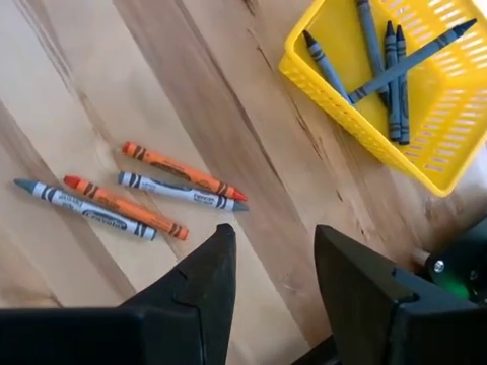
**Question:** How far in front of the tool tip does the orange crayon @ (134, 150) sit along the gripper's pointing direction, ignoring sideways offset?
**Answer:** Approximately 0.112m.

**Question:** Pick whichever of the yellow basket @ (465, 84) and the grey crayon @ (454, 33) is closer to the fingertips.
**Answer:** The grey crayon is nearer.

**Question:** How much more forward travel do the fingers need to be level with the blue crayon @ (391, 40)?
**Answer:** 0.176m forward.

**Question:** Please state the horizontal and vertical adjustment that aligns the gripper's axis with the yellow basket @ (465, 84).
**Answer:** Go 0.160m to the right and 0.038m up.

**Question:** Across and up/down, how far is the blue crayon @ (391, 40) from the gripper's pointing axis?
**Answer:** Shift 0.097m to the right and 0.071m up.

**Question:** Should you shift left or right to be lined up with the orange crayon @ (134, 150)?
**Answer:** left

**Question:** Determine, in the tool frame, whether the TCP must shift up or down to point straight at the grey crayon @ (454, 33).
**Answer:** It's up in the gripper's frame.

